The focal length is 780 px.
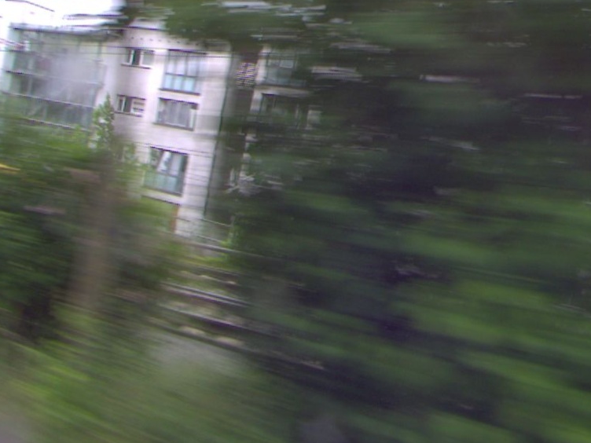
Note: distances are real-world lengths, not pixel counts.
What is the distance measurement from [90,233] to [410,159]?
313 centimetres

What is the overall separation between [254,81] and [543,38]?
183 centimetres

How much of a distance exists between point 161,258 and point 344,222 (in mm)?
3025

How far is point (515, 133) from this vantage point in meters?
2.82

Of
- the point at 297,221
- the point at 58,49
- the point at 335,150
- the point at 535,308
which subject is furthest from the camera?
the point at 58,49

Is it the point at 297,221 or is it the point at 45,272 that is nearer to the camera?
the point at 297,221

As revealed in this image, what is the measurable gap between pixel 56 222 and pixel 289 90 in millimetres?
2631

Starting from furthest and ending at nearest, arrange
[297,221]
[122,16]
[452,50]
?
[122,16] > [297,221] > [452,50]

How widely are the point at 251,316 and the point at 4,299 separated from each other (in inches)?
90.5

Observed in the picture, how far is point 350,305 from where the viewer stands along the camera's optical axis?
3.21m

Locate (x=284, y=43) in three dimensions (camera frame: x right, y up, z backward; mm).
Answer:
(-44, 875, -4058)

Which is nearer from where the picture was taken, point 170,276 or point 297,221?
point 297,221

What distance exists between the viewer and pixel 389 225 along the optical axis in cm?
326

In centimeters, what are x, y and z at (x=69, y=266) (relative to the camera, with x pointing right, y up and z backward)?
(-151, -30, -569)

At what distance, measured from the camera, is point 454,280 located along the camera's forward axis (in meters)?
3.06

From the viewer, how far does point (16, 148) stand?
234 inches

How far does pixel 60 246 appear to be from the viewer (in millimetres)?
5652

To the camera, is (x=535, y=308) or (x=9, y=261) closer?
(x=535, y=308)

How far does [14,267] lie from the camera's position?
18.1ft

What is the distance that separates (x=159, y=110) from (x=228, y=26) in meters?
43.8

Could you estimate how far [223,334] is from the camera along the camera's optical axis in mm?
10068

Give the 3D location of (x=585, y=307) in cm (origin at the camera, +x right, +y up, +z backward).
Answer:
(94, -27, -240)

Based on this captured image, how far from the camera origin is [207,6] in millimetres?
3507
